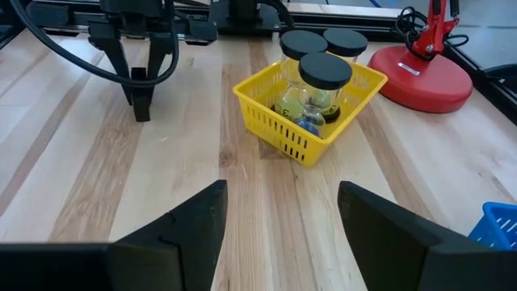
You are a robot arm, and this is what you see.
Counting only the direction the gripper points, the yellow basket near (282,128) is ahead of the jaw tips by one hundred fifty-six millimetres.
